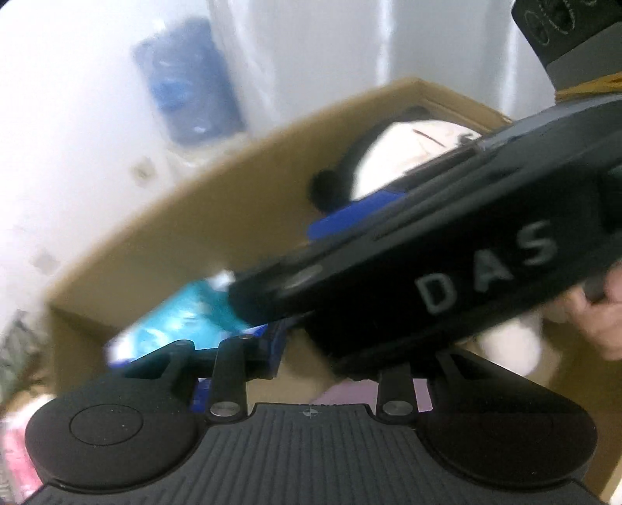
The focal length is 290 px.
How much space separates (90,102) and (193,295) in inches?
29.72

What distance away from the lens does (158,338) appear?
174 millimetres

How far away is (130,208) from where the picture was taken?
32.63 inches

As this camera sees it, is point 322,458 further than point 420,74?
No

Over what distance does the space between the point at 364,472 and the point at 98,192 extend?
982 mm

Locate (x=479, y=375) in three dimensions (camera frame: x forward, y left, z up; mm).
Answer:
(70, -48, -34)

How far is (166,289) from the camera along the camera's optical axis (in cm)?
18.9

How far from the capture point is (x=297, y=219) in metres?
0.228

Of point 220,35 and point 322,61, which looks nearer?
point 322,61

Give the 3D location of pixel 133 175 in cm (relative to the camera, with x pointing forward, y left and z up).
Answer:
(76.6, 56.6, 25.4)

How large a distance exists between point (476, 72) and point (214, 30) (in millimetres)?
597

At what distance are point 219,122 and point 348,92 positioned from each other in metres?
0.474

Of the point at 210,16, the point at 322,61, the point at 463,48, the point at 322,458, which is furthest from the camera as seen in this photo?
the point at 210,16

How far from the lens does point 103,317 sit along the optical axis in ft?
0.540

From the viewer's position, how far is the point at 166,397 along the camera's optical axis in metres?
0.060

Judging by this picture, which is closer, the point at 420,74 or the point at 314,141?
the point at 314,141

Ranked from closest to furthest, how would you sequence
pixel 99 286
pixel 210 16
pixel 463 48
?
pixel 99 286 < pixel 463 48 < pixel 210 16

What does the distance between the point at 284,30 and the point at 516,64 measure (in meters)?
0.335

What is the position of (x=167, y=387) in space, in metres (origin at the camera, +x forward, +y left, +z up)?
(0.064, 0.039, -0.035)

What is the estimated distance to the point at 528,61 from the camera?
0.222 metres

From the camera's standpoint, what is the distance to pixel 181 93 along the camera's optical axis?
0.594 meters

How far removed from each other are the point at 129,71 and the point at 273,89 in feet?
1.455

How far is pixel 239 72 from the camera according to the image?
0.564m
